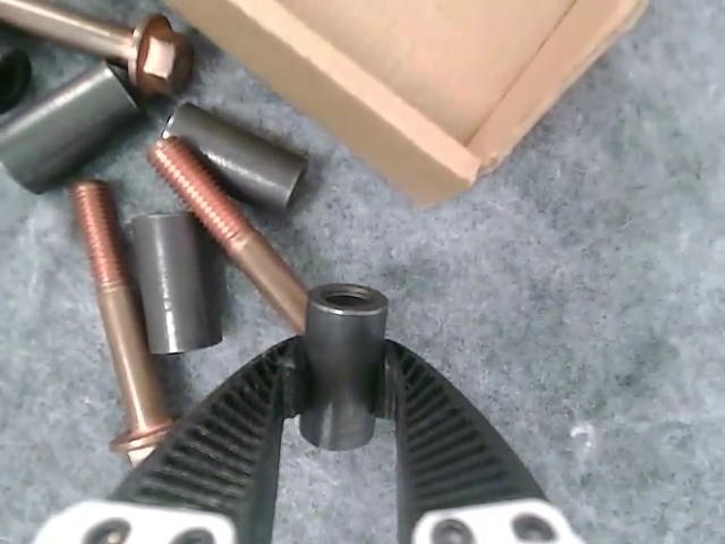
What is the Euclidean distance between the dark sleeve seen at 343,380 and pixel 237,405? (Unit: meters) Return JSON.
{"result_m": 0.025}

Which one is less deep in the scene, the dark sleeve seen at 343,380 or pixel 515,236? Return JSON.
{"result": "dark sleeve seen at 343,380"}

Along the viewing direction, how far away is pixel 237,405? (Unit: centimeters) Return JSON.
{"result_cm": 9.9}

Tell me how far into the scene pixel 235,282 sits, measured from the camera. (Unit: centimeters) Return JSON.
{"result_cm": 14.1}

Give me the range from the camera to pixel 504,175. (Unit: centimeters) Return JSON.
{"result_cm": 15.3}

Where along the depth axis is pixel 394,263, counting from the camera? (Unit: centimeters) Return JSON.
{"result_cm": 14.8}

